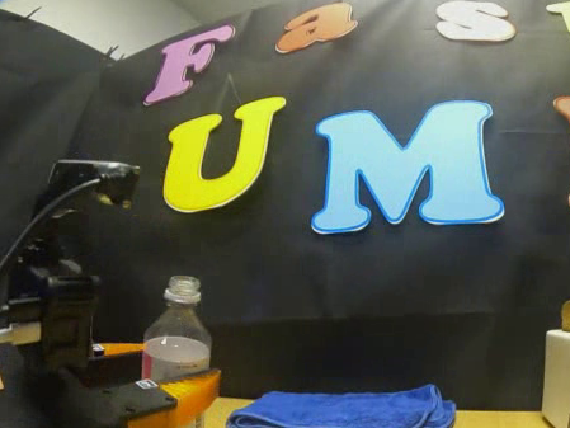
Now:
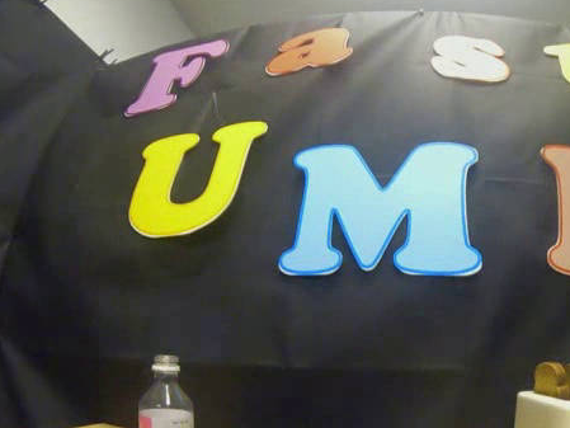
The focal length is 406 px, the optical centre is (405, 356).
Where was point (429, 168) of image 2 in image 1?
[446, 125]
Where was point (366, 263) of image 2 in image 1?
[393, 217]
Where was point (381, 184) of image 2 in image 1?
[401, 144]
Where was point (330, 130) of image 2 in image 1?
[346, 98]
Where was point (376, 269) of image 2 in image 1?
[403, 222]
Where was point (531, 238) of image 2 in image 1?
[551, 184]
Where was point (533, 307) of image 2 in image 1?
[559, 251]
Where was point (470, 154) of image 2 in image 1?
[484, 109]
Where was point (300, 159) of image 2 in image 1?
[321, 127]
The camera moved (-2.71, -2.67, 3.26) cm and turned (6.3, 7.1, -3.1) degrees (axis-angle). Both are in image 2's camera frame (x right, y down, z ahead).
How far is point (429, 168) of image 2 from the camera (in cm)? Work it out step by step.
In image 1: (446, 125)
Lens distortion: too large to triangulate
Estimated depth: about 67.6 cm
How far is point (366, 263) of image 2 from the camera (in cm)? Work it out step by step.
In image 1: (393, 217)
Lens distortion: too large to triangulate
Estimated depth: about 66.7 cm
